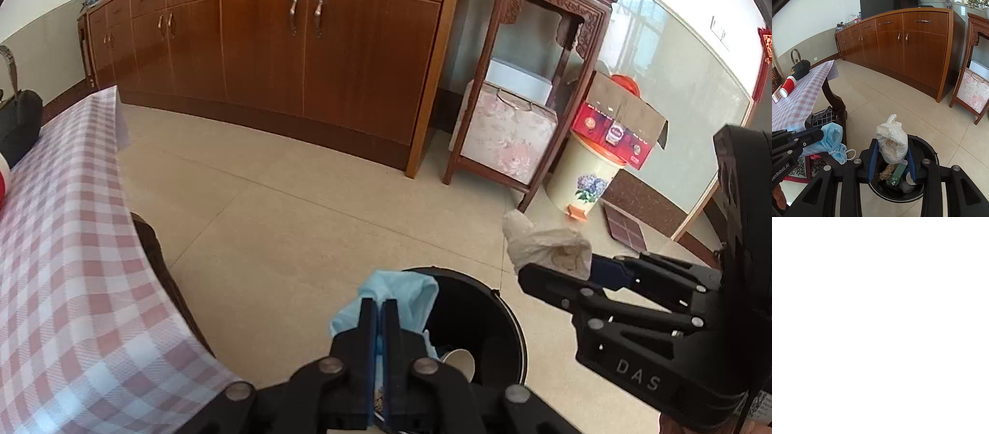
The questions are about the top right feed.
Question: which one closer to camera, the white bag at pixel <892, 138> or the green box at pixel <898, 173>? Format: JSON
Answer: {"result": "white bag"}

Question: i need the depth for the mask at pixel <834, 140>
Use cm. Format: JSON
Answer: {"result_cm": 14.5}

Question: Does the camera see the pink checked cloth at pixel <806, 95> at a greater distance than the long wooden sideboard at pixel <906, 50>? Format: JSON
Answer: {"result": false}

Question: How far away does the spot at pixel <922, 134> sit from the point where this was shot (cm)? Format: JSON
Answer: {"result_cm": 60.4}

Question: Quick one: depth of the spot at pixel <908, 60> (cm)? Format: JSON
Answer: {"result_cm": 82.1}

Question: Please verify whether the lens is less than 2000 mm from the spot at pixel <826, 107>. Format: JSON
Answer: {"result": true}

